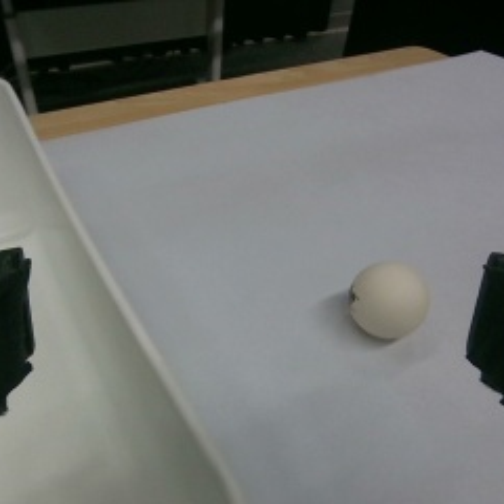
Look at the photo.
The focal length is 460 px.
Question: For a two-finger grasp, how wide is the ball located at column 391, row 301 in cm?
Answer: 4.0

